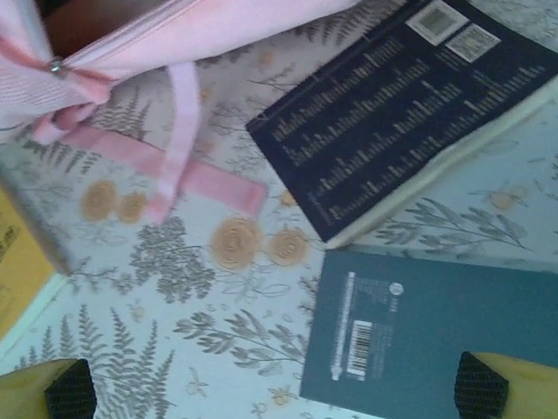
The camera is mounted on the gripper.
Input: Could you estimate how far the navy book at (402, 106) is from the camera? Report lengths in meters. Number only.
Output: 0.306
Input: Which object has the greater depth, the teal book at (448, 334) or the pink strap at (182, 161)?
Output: pink strap
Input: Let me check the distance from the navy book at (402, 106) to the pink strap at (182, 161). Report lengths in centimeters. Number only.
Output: 17.1
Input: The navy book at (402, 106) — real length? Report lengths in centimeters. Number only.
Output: 18.3
